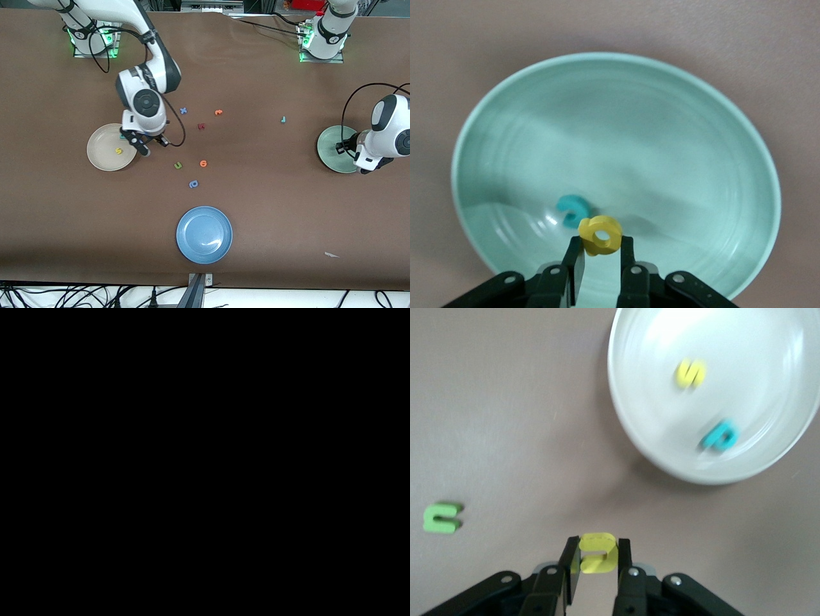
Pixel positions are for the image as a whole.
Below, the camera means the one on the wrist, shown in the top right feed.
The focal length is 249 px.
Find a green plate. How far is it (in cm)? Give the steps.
Pixel: (717, 128)
Opposite edges: (453, 153), (779, 187)
Apparent span = √((779 − 453)² + (187 − 153)²) = 328 px
Actual span ≈ 18.3 cm
Distance = focal length × actual span / apparent span = 249 × 18.3 / 328 = 13.9 cm
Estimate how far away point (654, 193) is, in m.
0.164
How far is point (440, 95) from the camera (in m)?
0.160
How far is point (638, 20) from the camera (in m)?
0.129
